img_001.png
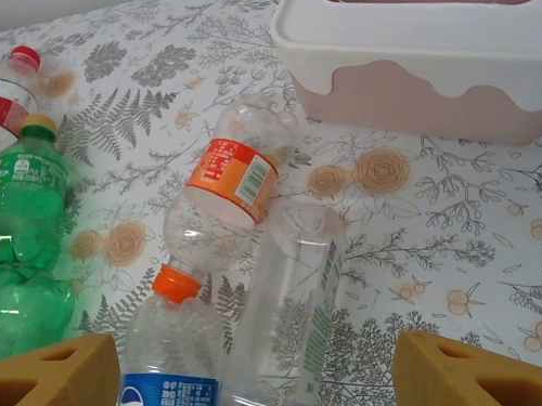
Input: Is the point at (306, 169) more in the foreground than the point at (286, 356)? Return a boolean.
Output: False
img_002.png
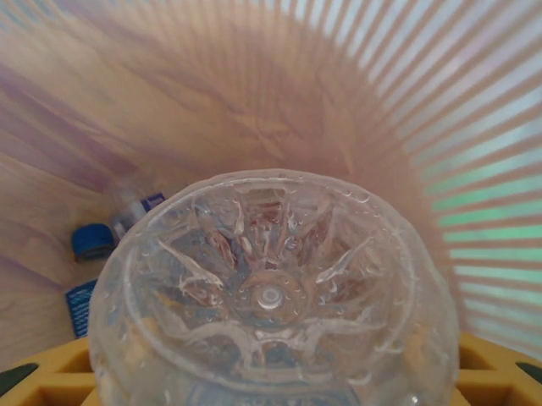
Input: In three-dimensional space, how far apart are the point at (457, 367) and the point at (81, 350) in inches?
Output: 3.0 inches.
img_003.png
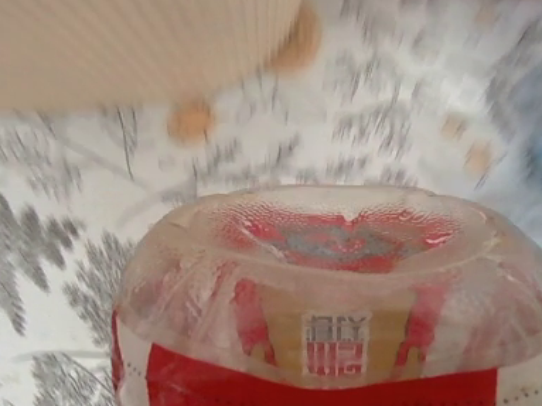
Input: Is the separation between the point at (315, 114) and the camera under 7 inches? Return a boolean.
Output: False
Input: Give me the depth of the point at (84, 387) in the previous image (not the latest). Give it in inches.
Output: 2.3 inches.
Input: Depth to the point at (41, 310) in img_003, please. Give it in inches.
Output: 9.7 inches.
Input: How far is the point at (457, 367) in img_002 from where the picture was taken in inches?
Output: 2.5 inches.
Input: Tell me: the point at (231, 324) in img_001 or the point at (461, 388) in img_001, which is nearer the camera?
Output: The point at (461, 388) in img_001.
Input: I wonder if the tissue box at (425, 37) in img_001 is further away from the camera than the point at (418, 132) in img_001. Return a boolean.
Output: False
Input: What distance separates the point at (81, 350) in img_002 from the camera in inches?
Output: 2.7 inches.
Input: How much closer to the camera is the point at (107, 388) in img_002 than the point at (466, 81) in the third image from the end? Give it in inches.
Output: 7.8 inches.
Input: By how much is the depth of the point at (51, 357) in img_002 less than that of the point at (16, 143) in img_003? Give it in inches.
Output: 7.4 inches.
